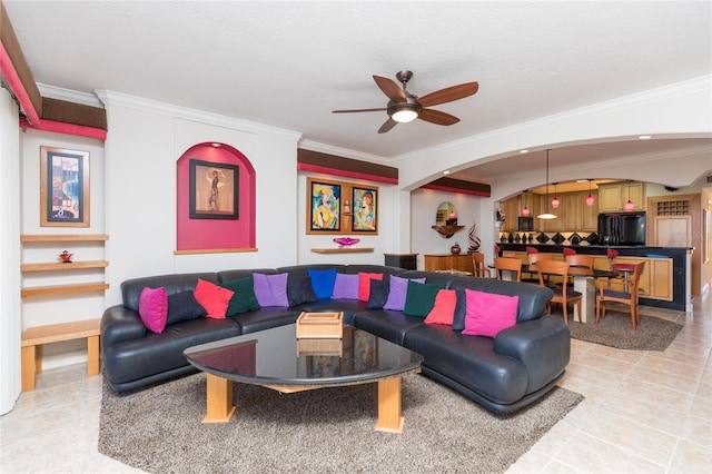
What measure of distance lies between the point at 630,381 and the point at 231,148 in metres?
4.86

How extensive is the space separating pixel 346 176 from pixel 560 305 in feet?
14.1

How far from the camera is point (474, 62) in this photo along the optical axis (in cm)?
265

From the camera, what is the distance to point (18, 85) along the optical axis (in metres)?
2.23

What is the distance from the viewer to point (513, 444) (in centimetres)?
201

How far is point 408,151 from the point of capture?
218 inches

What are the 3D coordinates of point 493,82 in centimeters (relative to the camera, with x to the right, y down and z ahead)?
(127, -143, 301)

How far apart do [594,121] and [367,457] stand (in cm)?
393

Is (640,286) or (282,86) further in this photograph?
(640,286)

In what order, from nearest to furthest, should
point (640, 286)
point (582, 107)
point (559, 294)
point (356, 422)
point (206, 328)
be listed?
point (356, 422), point (206, 328), point (582, 107), point (559, 294), point (640, 286)

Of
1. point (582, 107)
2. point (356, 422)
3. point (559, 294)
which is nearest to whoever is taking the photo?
point (356, 422)

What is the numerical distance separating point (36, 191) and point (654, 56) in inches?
218

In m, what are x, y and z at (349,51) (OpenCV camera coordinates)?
(-0.05, -1.42, 2.49)

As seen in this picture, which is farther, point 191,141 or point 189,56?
point 191,141

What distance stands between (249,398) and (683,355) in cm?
444

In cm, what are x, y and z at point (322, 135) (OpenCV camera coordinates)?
(-49, -146, 464)

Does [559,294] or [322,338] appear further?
[559,294]

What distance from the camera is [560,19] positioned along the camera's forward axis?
2109mm

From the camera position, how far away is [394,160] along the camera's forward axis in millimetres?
5938

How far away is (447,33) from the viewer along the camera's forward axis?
2.26 metres

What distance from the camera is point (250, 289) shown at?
3.70 m

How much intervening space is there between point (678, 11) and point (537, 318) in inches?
90.0

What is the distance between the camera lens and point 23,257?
3.10 metres
